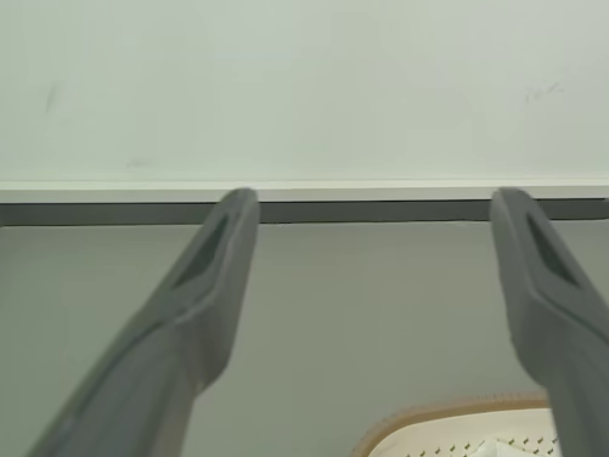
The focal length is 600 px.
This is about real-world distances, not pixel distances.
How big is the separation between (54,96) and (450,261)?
50.5cm

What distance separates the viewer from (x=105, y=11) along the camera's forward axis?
1.976 feet

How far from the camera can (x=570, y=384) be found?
84mm

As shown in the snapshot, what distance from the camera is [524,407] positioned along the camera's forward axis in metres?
0.45

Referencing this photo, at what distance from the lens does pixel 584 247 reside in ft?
2.46

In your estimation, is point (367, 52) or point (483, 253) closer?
point (367, 52)

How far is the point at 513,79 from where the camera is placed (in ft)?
2.12

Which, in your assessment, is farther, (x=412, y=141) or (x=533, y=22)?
(x=412, y=141)

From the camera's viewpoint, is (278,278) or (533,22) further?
(278,278)

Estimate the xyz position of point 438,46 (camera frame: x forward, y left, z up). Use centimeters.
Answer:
(62.1, -14.8, 20.0)

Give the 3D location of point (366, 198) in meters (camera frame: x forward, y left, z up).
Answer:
(0.754, -0.082, 0.039)

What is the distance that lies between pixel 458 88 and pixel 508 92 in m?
0.06

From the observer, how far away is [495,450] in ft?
1.51

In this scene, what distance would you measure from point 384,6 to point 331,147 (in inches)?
7.32

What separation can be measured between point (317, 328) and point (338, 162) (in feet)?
0.67

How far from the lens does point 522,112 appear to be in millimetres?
675

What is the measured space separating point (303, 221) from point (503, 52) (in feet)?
1.10

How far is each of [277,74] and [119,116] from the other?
0.620 feet

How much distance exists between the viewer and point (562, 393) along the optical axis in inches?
3.41

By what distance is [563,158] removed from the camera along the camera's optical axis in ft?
2.37

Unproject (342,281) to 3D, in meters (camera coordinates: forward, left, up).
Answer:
(0.724, -0.049, -0.064)
